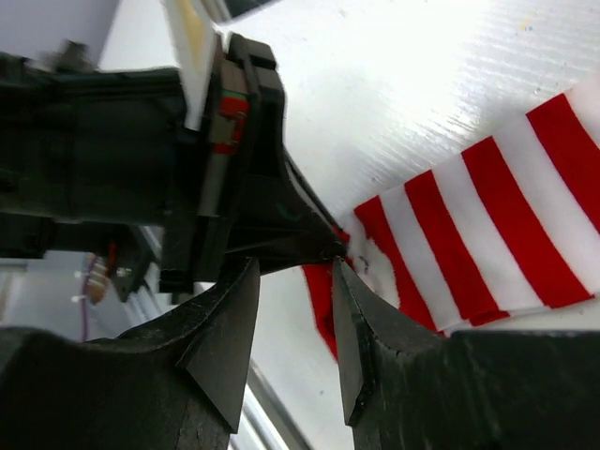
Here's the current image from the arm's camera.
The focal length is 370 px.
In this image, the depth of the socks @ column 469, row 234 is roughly 181 millimetres.
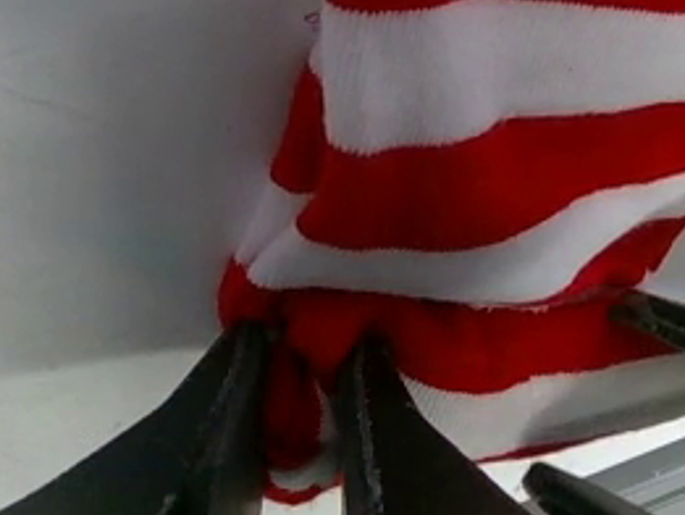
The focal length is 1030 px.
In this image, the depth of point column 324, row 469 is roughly 152 millimetres.
